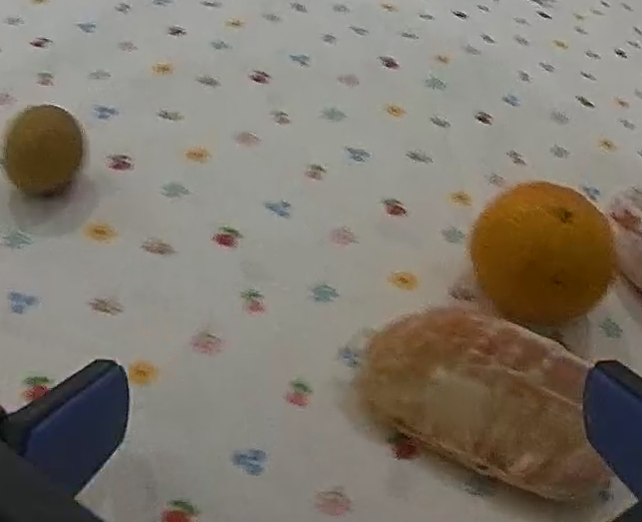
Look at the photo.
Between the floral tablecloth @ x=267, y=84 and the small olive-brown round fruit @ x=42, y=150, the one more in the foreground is the small olive-brown round fruit.
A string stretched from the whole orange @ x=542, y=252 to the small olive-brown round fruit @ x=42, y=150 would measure 14.3 centimetres.
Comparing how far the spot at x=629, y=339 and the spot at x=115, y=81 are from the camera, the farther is the spot at x=115, y=81.
